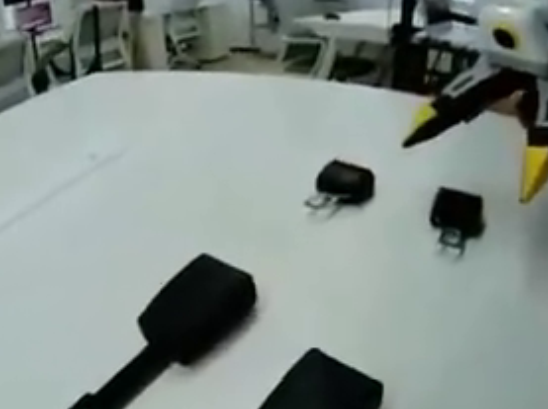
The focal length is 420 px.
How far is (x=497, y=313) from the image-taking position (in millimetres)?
270

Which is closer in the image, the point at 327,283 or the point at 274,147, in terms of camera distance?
the point at 327,283

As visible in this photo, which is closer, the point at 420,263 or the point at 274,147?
the point at 420,263

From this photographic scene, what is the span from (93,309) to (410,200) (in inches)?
12.25

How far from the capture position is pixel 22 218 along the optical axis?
40.6cm

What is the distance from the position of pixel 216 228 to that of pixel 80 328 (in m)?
0.152

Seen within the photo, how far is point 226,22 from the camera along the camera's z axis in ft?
15.472

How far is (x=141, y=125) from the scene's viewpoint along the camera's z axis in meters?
0.631

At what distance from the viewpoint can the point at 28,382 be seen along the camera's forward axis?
226 millimetres

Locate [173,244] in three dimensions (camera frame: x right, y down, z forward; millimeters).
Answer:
(-87, 34, 354)

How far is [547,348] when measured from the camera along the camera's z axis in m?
0.237

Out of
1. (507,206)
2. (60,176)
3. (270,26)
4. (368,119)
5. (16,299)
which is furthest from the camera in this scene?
(270,26)

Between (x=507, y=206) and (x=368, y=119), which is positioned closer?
(x=507, y=206)

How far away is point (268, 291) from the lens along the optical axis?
300mm

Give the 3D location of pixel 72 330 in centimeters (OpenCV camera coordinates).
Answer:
(-14.7, 8.9, 26.8)

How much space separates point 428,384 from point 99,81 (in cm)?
99.3

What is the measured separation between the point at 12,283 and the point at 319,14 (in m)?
2.667

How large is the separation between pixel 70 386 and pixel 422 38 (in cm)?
91.2

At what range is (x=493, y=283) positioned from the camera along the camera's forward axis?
29.8cm

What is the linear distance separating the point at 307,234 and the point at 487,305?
163 millimetres

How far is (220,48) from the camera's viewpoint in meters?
4.768

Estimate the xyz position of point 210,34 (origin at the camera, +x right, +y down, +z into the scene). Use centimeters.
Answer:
(-73.7, -202.2, 462.1)

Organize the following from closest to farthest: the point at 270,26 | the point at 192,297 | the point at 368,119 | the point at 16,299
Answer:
the point at 192,297
the point at 16,299
the point at 368,119
the point at 270,26
